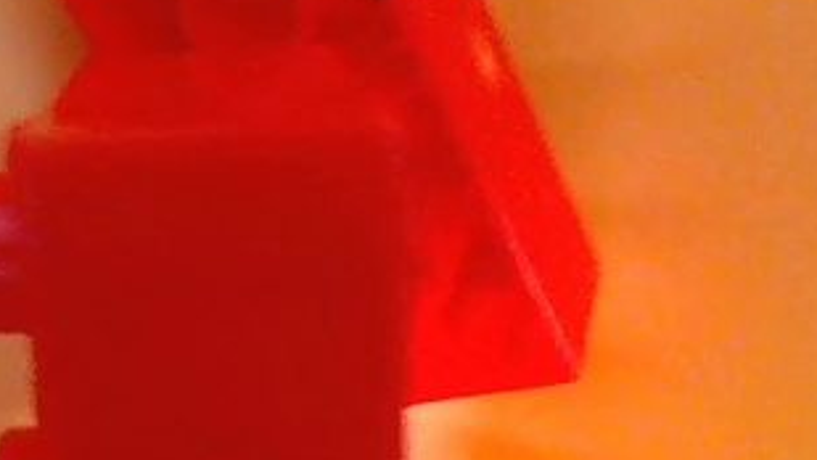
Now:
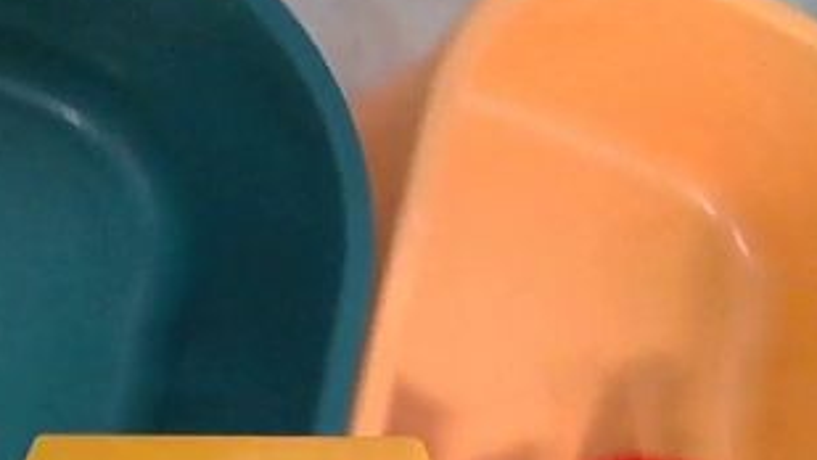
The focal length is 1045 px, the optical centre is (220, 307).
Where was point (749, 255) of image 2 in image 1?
out of view
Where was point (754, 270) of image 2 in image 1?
out of view
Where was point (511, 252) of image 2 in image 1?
out of view
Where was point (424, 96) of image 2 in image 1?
out of view
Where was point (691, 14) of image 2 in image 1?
out of view
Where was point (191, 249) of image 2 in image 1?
out of view
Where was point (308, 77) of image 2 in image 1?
out of view
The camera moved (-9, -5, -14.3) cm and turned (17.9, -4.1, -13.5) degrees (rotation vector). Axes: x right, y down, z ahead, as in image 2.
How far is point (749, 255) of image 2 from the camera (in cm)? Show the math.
Match in image 1: out of view, so can't triangulate
Depth: about 27.8 cm
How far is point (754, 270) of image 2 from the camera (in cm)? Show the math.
Match in image 1: out of view, so can't triangulate
Depth: about 27.8 cm
